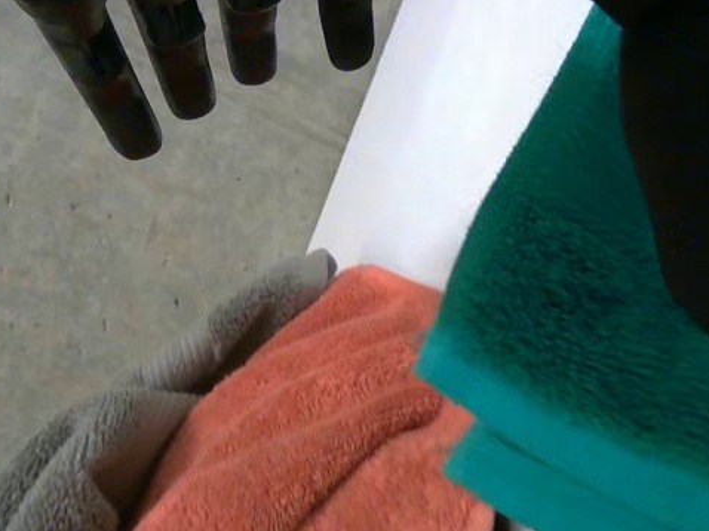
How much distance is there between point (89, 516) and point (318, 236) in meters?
0.376

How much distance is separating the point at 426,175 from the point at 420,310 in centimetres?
11.6

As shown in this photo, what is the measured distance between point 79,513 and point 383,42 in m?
0.526

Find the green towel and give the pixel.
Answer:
[601,358]

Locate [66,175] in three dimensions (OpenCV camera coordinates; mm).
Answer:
(-252, -78, 514)

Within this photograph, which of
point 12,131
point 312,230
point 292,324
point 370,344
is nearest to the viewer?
point 370,344

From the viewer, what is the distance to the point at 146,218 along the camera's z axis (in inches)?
21.16

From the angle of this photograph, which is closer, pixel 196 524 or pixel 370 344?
pixel 196 524

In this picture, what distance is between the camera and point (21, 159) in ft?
1.646

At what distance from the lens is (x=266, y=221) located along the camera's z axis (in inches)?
22.61

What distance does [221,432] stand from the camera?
0.240 metres

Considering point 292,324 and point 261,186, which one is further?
point 261,186

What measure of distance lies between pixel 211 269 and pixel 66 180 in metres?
0.147

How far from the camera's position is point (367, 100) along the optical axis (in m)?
0.589

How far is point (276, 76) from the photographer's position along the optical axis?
57.3 centimetres

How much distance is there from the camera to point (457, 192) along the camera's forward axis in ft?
1.016

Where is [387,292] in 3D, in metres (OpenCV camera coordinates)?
(0.018, 0.015, 0.310)

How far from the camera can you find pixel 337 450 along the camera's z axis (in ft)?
0.658
